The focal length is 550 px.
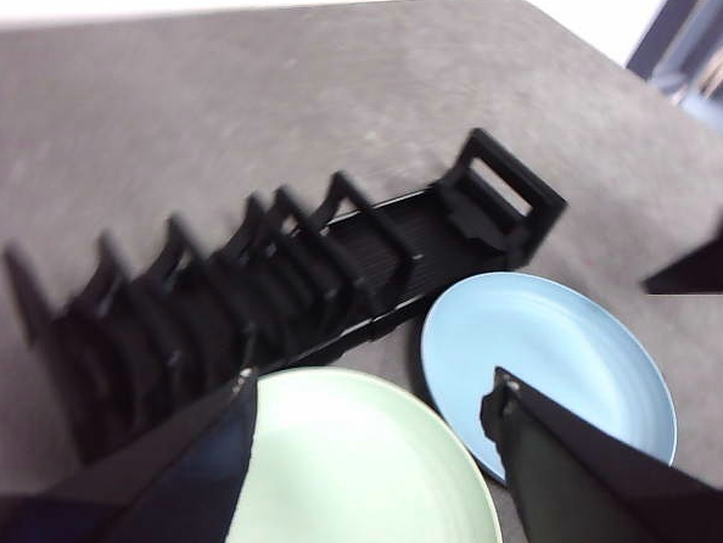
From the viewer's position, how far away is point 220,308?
1.138ft

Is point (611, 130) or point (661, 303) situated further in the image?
point (611, 130)

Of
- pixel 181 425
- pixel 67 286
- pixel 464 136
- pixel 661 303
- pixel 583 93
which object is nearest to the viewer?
pixel 181 425

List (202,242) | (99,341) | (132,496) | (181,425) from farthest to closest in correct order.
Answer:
(202,242), (99,341), (181,425), (132,496)

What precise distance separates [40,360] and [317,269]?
186 mm

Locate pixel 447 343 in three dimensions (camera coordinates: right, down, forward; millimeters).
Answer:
(70, 59, 446)

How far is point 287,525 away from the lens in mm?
330

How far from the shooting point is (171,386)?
31.4 centimetres

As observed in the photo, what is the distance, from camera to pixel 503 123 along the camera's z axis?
70.7cm

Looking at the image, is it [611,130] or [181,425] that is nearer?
[181,425]

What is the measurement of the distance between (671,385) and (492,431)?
40.6 cm

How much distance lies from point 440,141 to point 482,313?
254mm

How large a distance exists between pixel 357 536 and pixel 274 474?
0.063m

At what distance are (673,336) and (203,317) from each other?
42.5 cm

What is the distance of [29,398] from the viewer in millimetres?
345

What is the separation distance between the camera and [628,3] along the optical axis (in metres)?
1.317

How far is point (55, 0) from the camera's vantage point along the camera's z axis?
1.962ft

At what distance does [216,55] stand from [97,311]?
1.327ft

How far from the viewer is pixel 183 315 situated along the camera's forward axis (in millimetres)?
351

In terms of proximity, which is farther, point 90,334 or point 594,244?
point 594,244

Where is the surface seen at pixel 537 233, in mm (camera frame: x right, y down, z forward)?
(159, -35, 495)

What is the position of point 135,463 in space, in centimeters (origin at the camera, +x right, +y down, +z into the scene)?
(-3.5, 3.0, 8.8)

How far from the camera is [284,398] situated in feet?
1.214
